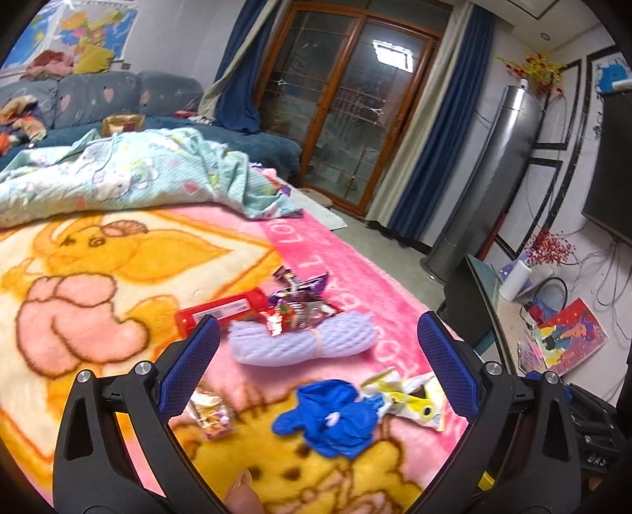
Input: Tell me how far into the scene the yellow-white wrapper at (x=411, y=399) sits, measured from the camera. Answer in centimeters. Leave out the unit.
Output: 18
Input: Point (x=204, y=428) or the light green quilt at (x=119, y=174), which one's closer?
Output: point (x=204, y=428)
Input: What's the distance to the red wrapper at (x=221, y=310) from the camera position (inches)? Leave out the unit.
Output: 8
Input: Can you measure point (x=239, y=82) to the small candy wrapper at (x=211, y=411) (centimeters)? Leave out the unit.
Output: 272
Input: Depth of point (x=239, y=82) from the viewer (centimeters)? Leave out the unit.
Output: 199
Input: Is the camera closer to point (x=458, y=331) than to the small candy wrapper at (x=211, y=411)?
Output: no
